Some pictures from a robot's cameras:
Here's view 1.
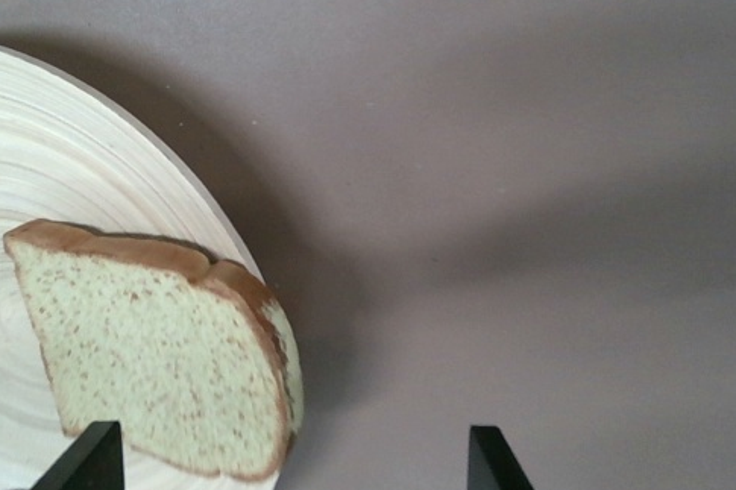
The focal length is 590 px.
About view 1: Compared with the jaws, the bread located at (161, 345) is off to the left.
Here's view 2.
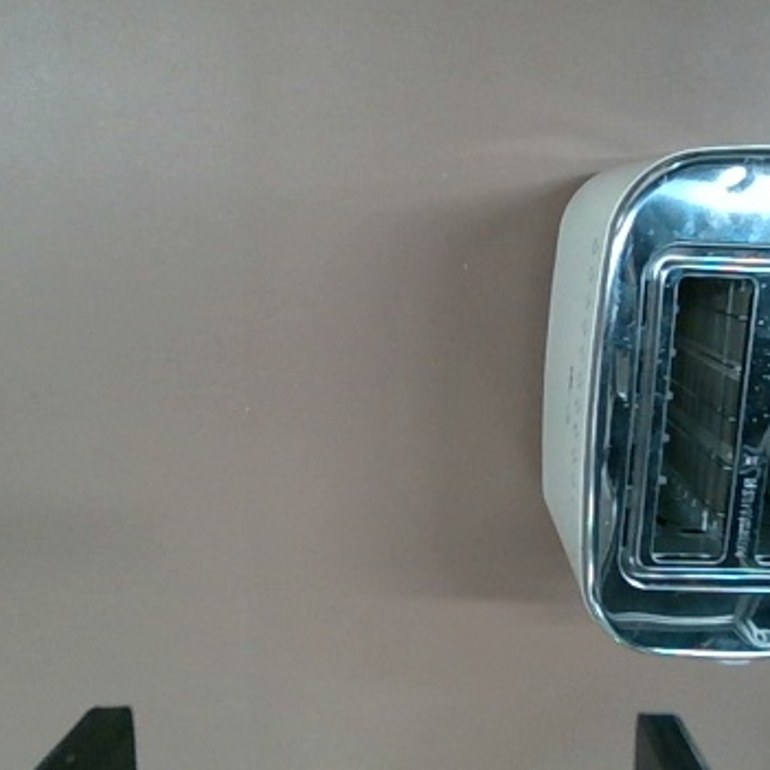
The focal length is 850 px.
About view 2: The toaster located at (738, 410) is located 11.3 in from the end effector's fingertips.
